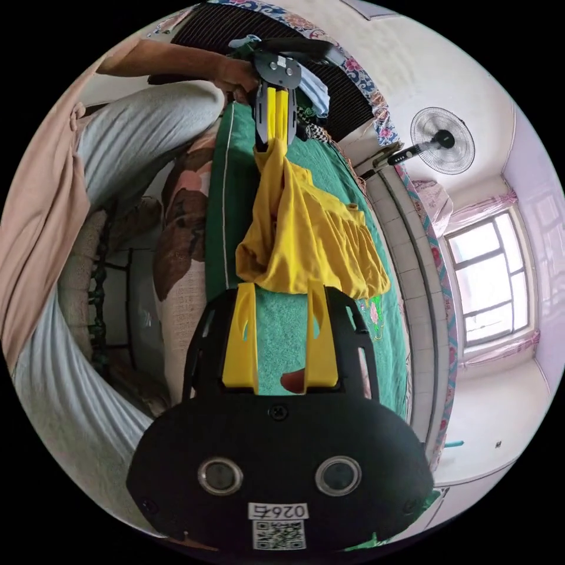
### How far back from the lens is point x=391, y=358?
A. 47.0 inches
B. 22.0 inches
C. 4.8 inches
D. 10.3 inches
B

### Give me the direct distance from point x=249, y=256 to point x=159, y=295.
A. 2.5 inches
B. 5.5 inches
B

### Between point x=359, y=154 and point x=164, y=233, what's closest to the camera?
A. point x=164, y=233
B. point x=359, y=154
A

